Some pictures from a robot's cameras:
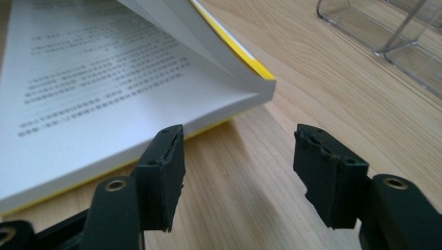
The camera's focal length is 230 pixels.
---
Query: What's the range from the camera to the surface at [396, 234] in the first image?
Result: Around 5.0 centimetres.
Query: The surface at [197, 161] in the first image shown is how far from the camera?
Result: Around 13.2 centimetres.
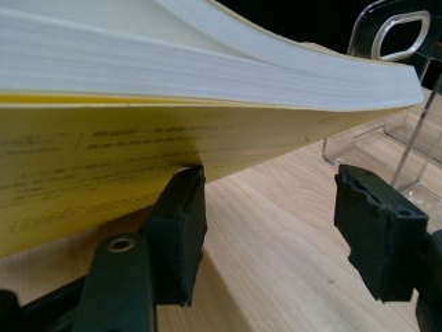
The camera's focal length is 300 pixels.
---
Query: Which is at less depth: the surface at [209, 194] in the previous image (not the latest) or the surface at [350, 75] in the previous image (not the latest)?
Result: The surface at [209, 194] in the previous image (not the latest).
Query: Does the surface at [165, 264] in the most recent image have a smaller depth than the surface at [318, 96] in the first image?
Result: Yep.
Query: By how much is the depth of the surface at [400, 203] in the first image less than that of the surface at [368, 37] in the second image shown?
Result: 18.5 centimetres.
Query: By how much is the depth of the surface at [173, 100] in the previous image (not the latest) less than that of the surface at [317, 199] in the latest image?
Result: 12.5 centimetres.
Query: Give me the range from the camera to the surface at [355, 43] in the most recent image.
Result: Around 23.8 centimetres.
